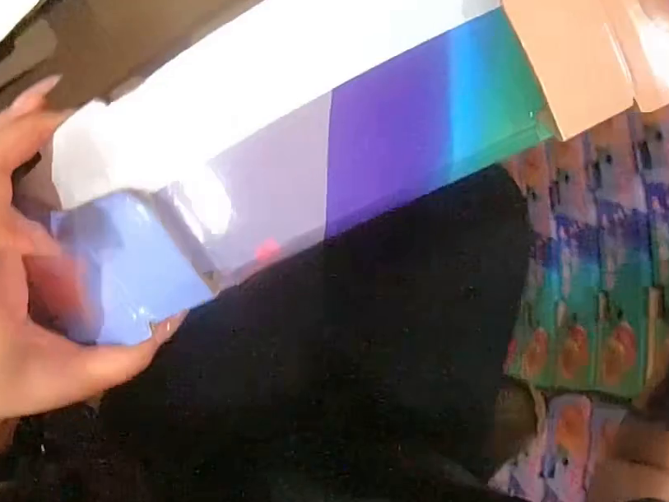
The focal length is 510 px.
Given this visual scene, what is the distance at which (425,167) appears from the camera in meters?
0.181

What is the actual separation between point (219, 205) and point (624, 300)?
22.42 inches

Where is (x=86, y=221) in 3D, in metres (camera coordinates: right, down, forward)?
(-0.099, -0.013, 0.185)

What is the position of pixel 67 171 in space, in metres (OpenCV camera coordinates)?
(-0.106, -0.034, 0.181)

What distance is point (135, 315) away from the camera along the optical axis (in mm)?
202

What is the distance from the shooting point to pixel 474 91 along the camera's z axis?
0.549ft

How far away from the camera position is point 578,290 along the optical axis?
0.660 metres

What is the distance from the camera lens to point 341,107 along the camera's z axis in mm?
172

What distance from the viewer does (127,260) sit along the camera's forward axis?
0.190 metres

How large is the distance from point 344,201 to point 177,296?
7.6 cm

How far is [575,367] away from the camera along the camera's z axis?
0.651m

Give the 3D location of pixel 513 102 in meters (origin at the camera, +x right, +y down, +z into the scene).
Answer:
(0.066, -0.053, 0.168)

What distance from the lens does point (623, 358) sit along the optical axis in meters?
0.554

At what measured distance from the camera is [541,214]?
0.764m
